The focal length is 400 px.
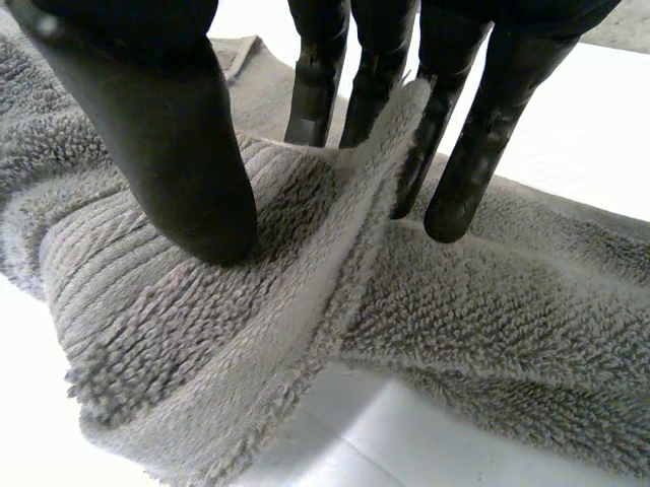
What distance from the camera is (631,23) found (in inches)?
17.20

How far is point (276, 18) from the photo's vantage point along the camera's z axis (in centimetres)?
53.1

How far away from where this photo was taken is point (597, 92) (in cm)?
38.5

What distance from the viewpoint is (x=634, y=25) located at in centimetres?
43.6

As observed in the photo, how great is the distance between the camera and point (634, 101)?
1.222 feet
